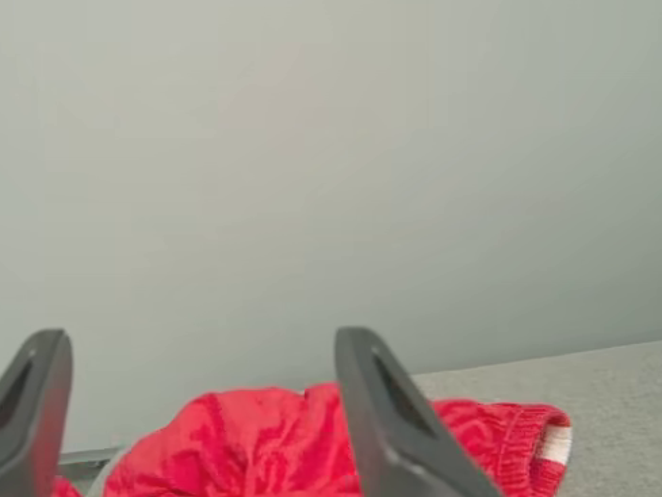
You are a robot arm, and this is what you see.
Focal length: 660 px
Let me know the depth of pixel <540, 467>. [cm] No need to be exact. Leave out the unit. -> 34
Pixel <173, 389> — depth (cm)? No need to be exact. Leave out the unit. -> 79
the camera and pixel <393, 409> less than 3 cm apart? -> no
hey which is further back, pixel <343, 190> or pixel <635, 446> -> pixel <343, 190>
